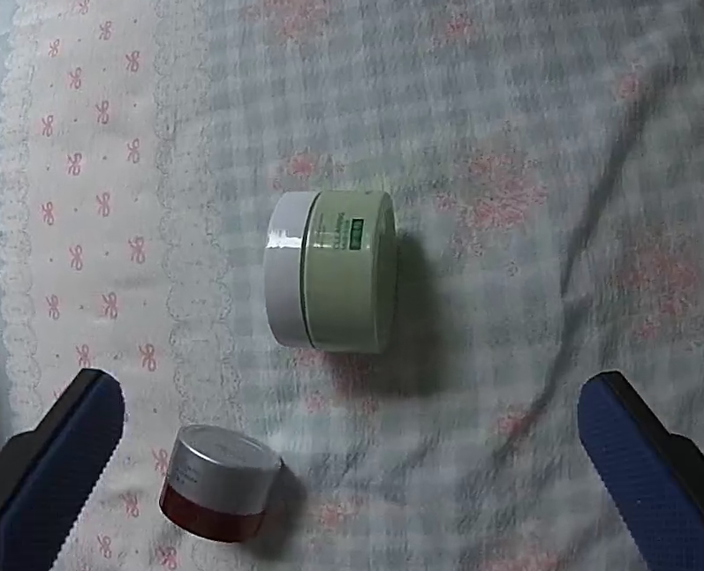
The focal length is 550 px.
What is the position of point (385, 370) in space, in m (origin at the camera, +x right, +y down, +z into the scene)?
(0.016, 0.040, 0.256)

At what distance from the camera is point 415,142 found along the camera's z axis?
256 millimetres

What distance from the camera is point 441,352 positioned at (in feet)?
0.812

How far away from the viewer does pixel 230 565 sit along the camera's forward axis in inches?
10.51

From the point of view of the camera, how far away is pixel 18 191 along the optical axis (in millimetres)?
317

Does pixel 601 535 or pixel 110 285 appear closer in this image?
pixel 601 535

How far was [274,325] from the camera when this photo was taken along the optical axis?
0.697 ft

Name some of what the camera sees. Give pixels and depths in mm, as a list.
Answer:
- white lid [285, 274]: 204 mm

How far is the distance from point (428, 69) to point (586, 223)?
11.0 centimetres

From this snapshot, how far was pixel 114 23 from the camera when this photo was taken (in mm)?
307

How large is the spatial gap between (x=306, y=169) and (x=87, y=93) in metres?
0.168

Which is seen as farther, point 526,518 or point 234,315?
point 234,315

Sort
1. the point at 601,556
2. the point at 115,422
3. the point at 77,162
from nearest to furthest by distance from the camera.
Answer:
the point at 115,422 < the point at 601,556 < the point at 77,162

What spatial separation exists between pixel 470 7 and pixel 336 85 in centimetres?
8.4

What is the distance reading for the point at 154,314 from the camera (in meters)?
0.288

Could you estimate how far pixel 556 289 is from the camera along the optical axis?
0.760 feet

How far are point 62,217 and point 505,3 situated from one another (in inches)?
11.52

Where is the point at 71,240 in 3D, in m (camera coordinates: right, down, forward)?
(-0.174, -0.024, 0.305)
